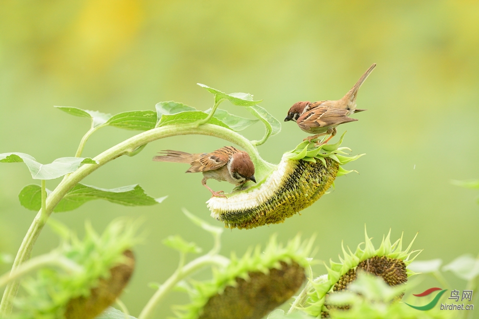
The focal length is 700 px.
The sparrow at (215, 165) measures 6.3 cm across.
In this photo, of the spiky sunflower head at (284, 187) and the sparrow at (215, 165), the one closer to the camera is the spiky sunflower head.
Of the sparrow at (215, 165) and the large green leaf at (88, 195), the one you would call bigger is the large green leaf.
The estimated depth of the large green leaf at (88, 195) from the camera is 85.6 cm.
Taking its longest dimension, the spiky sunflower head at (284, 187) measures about 17.1 cm.
